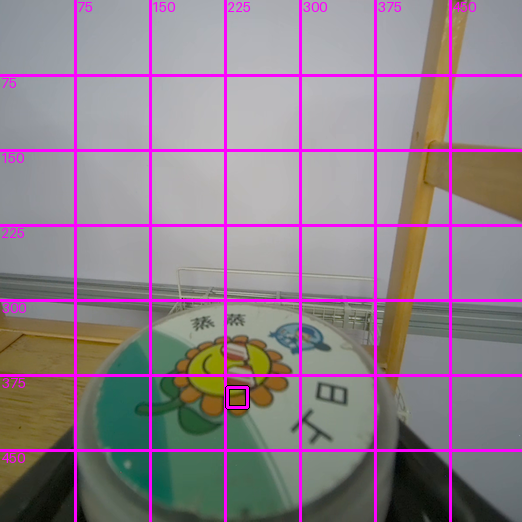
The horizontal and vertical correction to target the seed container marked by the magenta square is 0 millimeters to the right and 28 millimeters up.
